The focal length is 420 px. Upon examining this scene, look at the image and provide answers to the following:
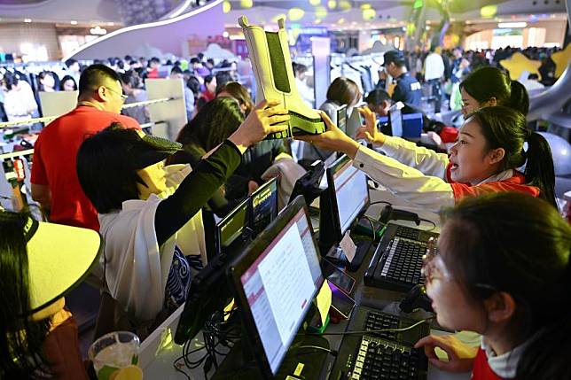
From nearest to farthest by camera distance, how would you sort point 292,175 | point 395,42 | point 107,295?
point 107,295
point 292,175
point 395,42

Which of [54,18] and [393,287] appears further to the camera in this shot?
[54,18]

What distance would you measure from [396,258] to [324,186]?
407 millimetres

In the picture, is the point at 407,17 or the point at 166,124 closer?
the point at 166,124

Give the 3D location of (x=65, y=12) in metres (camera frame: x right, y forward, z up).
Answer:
(-4.78, 9.12, 3.84)

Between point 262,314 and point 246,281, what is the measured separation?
0.10m

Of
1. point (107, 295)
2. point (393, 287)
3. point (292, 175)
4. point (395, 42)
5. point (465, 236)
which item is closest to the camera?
point (465, 236)

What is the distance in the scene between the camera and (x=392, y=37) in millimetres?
11414

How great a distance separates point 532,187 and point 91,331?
7.40ft

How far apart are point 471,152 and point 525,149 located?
557 mm

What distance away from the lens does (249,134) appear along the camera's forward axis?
50.7 inches

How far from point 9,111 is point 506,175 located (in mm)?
5077

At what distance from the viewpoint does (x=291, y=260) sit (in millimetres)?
1041

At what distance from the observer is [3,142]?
3770 millimetres

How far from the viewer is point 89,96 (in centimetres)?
244

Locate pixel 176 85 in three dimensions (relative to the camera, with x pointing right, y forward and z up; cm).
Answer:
(-116, 448, 111)

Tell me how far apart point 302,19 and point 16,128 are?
8534mm

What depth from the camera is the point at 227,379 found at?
1.03 m

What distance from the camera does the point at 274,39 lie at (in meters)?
1.22

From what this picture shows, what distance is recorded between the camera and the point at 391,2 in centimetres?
1169

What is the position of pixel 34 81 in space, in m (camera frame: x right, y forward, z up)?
(-2.99, 5.00, 1.29)

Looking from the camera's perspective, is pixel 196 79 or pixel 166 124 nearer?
pixel 166 124

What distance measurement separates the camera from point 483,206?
2.47 feet
